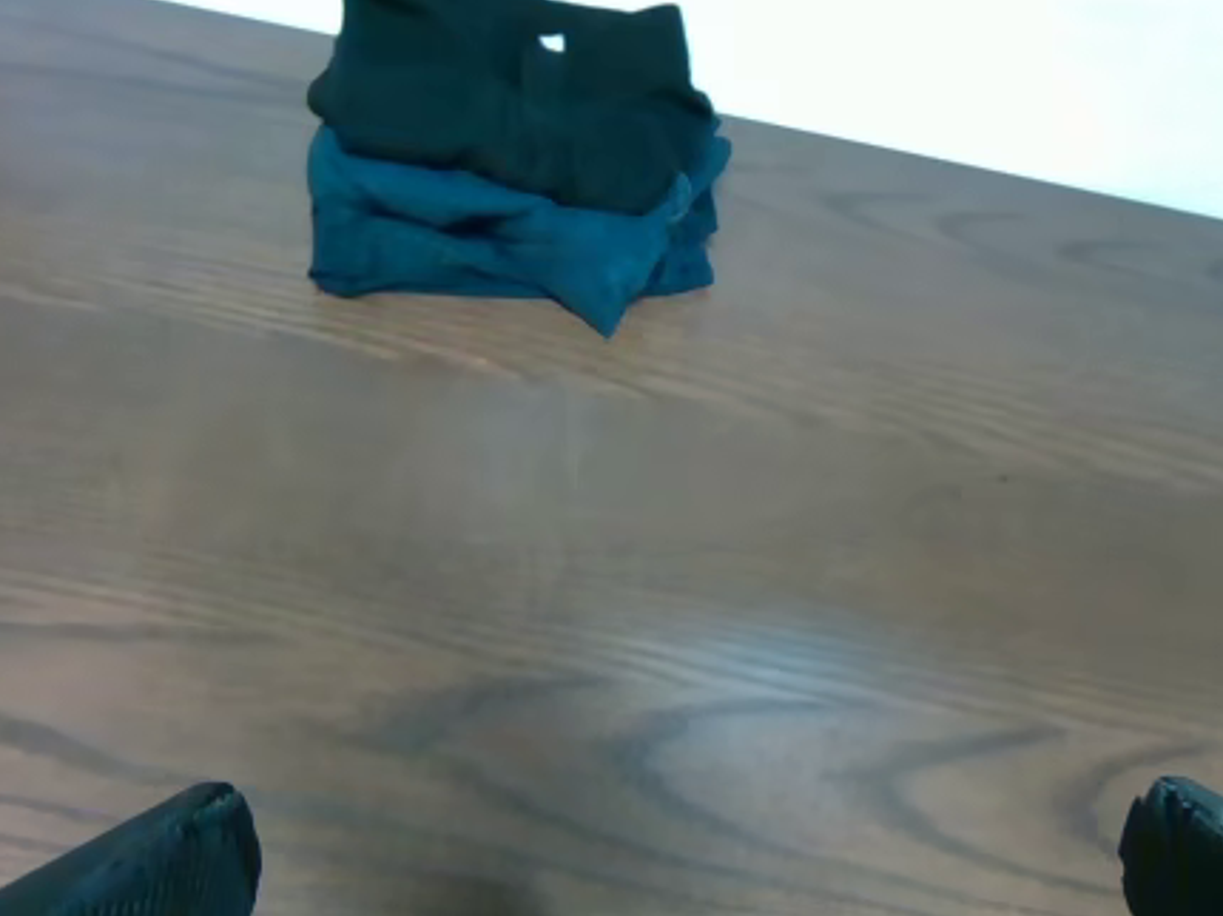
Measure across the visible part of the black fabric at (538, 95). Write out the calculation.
True size ≈ 22.3 cm
Opposite edges: (328, 70), (712, 117)
Size in pixels = √((712 - 328)² + (117 - 70)²) = 387 px
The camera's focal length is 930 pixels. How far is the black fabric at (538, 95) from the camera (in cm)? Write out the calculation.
Depth = focal length · true size / size in pixels = 930 · 22.3 / 387 = 53.6 cm
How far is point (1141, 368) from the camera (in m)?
0.648
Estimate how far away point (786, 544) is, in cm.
48.6
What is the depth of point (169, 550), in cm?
41.3
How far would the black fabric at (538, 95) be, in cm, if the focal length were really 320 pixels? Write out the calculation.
Depth = focal length · true size / size in pixels = 320 · 22.3 / 387 = 18.4 cm
